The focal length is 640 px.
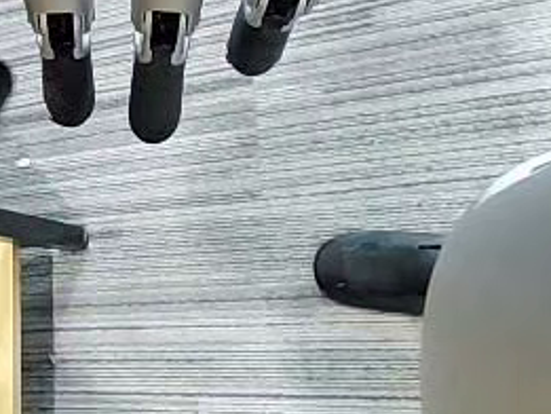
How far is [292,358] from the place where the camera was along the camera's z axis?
1.907ft

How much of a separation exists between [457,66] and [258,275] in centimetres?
24.4

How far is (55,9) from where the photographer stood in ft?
0.391

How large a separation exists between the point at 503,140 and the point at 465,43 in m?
0.087

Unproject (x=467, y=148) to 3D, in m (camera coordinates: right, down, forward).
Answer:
(0.150, -0.049, 0.572)

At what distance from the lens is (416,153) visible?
1.897 ft

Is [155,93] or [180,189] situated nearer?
[155,93]

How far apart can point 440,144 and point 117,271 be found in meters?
0.311

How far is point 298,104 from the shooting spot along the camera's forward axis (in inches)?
23.53

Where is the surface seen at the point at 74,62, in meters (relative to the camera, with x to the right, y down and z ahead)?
(-0.046, -0.033, 0.140)

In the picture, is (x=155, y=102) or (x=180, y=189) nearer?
(x=155, y=102)

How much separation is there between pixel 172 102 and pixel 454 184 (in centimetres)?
42.7

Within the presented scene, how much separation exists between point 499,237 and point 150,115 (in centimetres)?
9.5

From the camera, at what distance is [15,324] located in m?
0.535

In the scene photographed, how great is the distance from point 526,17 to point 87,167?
410 millimetres

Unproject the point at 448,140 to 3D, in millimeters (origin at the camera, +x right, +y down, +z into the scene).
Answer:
(137, -56, 575)

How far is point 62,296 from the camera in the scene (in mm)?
623

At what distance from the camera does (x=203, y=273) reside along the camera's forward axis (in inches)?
23.62

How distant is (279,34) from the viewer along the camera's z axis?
16.4cm

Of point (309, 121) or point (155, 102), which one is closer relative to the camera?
point (155, 102)

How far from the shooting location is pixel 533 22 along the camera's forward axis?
57.5 cm
